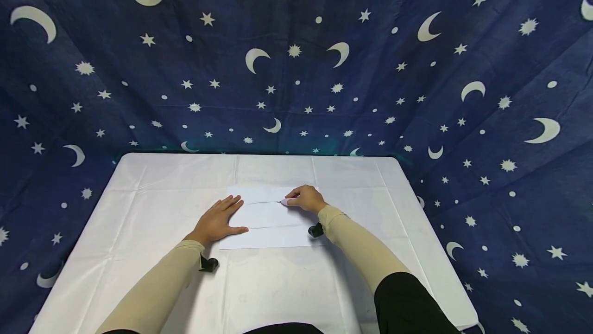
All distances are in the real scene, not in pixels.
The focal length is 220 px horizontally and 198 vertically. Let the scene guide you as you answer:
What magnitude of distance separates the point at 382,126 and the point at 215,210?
0.633m

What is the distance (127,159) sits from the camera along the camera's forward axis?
2.372ft

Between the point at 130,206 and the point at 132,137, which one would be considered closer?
the point at 130,206

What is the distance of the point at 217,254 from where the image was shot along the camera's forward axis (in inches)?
22.28

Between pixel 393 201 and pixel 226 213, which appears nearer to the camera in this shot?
pixel 226 213

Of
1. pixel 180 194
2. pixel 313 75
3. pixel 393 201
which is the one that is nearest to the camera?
pixel 313 75

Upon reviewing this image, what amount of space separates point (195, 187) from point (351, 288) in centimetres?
55.4

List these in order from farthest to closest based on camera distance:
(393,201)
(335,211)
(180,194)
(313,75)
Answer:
(393,201)
(180,194)
(313,75)
(335,211)

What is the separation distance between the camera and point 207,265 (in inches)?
19.62

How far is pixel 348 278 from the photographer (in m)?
0.579

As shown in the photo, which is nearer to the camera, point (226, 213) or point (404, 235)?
point (226, 213)

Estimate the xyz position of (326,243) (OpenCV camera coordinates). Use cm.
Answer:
(9.2, 24.6, 62.7)

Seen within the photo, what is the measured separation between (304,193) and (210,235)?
0.884 ft

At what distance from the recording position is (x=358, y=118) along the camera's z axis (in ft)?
2.413

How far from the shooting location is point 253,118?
0.703m

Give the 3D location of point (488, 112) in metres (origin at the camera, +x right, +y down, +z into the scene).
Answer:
(0.514, -0.162, 0.573)

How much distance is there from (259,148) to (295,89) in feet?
0.907

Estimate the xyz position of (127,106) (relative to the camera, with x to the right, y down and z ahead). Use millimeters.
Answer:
(-475, -191, 613)

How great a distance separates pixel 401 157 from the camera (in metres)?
0.933

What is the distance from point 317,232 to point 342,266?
0.155 meters

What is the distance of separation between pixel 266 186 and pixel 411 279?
487 millimetres

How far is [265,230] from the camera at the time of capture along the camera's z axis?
62.8cm

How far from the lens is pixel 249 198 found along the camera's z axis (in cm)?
68.0
